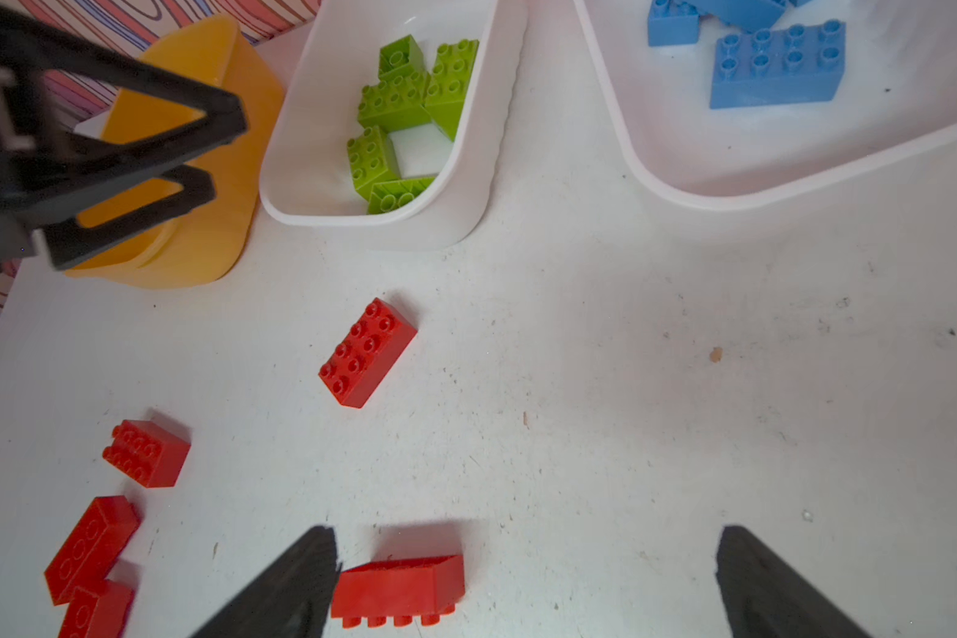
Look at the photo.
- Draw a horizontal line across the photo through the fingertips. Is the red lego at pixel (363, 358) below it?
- Nope.
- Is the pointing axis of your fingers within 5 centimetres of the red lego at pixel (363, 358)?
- Nope
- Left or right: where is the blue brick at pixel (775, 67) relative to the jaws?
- The answer is right.
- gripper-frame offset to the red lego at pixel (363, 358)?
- In the end effector's own frame, reaching the red lego at pixel (363, 358) takes a move of 10.1 centimetres to the left, 5.8 centimetres down and 16.9 centimetres forward.
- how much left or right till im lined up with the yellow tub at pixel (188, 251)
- Approximately 26.5 centimetres to the left.
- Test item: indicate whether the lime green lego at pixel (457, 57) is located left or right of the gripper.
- Going by the photo, left.
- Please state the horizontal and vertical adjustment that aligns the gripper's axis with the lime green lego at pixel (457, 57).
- It's 4.1 centimetres to the left and 10.8 centimetres up.
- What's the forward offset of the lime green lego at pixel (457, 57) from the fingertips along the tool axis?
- Roughly 26.9 centimetres ahead of the tips.
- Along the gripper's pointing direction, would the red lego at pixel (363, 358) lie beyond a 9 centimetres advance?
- Yep
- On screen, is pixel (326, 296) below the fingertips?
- Nope.
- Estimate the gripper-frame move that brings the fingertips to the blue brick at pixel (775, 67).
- Using the gripper's own axes, the move from the fingertips to the blue brick at pixel (775, 67) is 14.3 centimetres to the right, 9.9 centimetres up and 19.7 centimetres forward.
